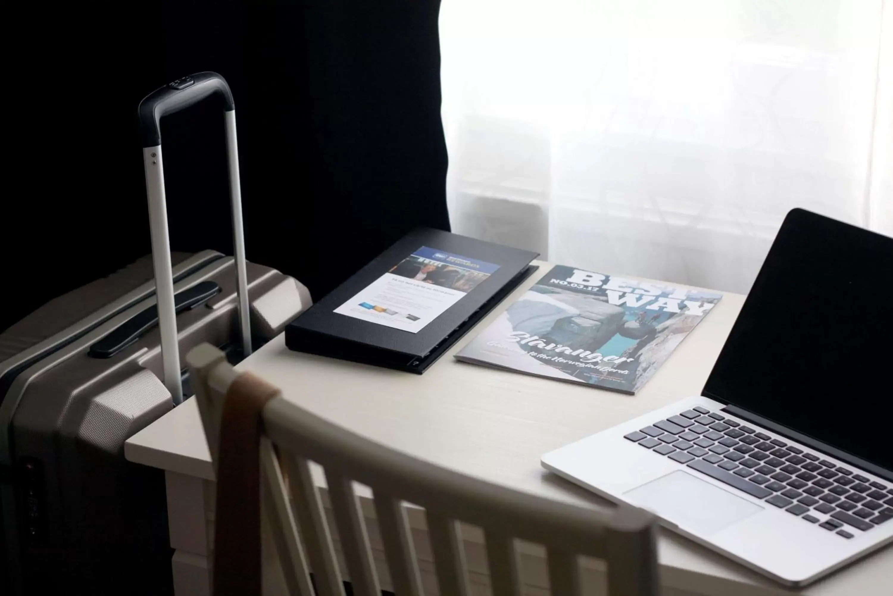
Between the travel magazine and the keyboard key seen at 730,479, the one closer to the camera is the keyboard key.
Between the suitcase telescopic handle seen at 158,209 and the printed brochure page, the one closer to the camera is the suitcase telescopic handle.
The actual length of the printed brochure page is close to 21 cm.
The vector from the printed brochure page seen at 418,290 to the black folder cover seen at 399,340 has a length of 14 cm.
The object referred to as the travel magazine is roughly 33 cm long.
